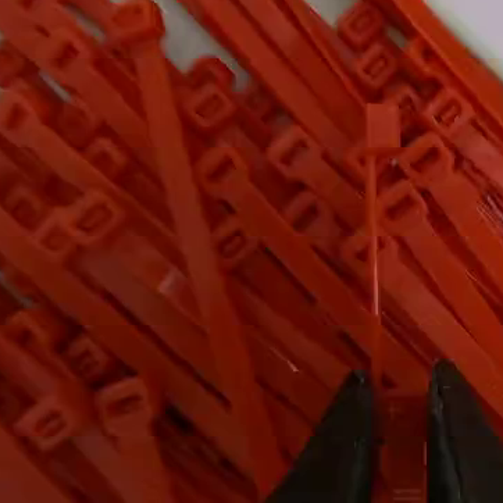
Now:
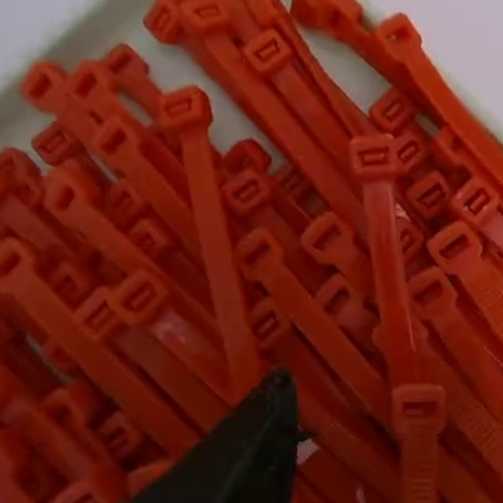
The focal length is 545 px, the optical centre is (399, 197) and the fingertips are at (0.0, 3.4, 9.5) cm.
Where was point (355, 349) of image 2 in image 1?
[325, 266]
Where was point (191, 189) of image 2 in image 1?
[145, 105]
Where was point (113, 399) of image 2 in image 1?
[77, 321]
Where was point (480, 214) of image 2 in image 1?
[451, 126]
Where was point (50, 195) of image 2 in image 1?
out of view
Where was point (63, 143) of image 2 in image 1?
[11, 63]
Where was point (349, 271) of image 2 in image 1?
[318, 187]
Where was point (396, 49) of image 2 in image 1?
out of view
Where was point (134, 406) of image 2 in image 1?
[101, 329]
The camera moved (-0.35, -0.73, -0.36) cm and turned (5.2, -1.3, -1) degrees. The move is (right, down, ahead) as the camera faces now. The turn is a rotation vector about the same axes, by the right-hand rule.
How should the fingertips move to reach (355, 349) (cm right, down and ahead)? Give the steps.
Match in image 1: (325, 266)
Lens distortion: small
With the camera's turn undone = (325, 266) rotated by (-5.2, 1.3, 1) degrees = (335, 315)
Shift in y = 315 - 349 = -34 px
Pixels from centre = 315 - 197 = 118 px
Depth = (focal length * move down - pixels from centre * move ahead) / shift = (545 * (-0.73) - 118 * (-0.36)) / (-34) = (-397.85 - (-42.48)) / (-34) = -355.37 / (-34) = 10.5 cm
Right of the camera = (x - centre x) * depth / focal length = (355 - 399) * 10.5 / 545 = -0.8 cm
Down from the camera = (y - centre y) * depth / focal length = (349 - 197) * 10.5 / 545 = 2.9 cm
From the fingertips = (right, down, depth) - fingertips = (-0.8, 2.9, 10.5) - (0.0, 3.4, 9.5) = (-0.8, -0.5, 1.0) cm
Would closing now pinch that exact spot? maybe
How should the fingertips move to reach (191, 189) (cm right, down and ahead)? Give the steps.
Match in image 1: (145, 105)
Lens distortion: small
With the camera's turn undone = (145, 105) rotated by (-5.2, 1.3, 1) degrees = (164, 152)
Shift in y = 152 - 189 = -37 px
Pixels from centre = 152 - 197 = -45 px
Depth = (focal length * move down - pixels from centre * move ahead) / shift = (545 * (-0.73) - (-45) * (-0.36)) / (-37) = (-397.85 - 16.2) / (-37) = -414.05 / (-37) = 11.2 cm
Right of the camera = (x - centre x) * depth / focal length = (191 - 399) * 11.2 / 545 = -4.3 cm
Down from the camera = (y - centre y) * depth / focal length = (189 - 197) * 11.2 / 545 = -0.2 cm
From the fingertips = (right, down, depth) - fingertips = (-4.3, -0.2, 11.2) - (0.0, 3.4, 9.5) = (-4.3, -3.6, 1.7) cm
Would closing now pinch that exact spot? no
